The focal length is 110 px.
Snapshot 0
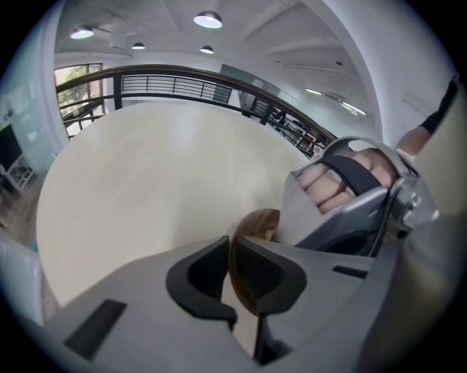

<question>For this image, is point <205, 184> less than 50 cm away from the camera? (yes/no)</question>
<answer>Yes</answer>
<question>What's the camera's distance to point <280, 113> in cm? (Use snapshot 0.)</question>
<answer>Point <280, 113> sits about 474.8 cm away.</answer>
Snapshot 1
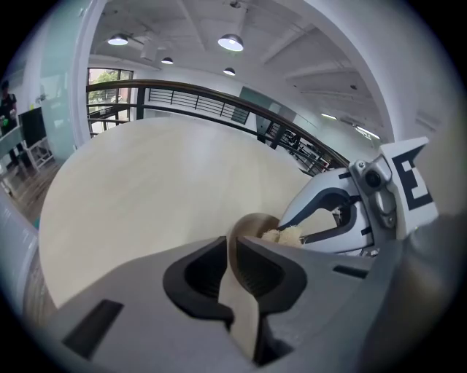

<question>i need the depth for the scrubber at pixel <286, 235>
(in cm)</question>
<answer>Close to 11.3 cm.</answer>
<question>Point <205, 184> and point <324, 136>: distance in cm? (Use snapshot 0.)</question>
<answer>183.7 cm or so.</answer>
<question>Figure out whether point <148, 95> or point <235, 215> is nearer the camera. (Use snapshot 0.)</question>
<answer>That would be point <235, 215>.</answer>
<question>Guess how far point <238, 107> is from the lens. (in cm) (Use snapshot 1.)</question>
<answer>About 80.7 cm from the camera.</answer>
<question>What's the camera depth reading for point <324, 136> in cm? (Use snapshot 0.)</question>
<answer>It's about 121.8 cm away.</answer>
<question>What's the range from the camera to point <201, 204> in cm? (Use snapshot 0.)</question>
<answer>It's 17.0 cm away.</answer>
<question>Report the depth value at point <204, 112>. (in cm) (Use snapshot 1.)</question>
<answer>I'd estimate 548.6 cm.</answer>
